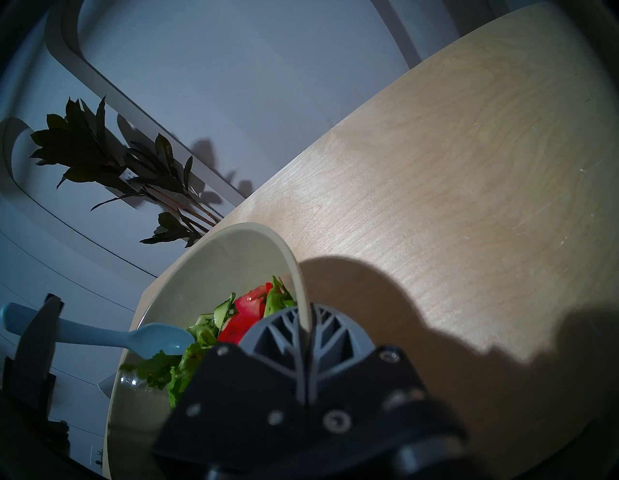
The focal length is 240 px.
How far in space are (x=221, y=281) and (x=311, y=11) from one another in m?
1.352

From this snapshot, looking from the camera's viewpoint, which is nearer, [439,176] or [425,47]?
[439,176]

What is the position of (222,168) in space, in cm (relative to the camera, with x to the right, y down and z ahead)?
(-56.3, -47.0, 154.9)

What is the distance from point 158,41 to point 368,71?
1.125m

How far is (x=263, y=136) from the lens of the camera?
1.430 m

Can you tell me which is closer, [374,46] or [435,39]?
[374,46]

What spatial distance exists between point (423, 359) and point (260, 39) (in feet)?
4.801

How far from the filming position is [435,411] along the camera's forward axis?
49mm

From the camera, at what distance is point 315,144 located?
39.2 cm

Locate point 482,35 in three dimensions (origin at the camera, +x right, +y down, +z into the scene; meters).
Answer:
(0.260, -0.299, 0.257)

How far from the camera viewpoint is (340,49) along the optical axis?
3.519ft

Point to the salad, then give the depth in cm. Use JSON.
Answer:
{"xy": [251, 309], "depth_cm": 15.1}

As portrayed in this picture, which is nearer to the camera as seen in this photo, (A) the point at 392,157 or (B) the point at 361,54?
(A) the point at 392,157

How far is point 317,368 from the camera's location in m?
0.071

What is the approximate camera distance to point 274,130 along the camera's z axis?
1.410 meters

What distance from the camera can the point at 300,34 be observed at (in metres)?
1.038

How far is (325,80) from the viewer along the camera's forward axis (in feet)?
3.876

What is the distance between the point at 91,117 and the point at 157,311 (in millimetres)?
1469
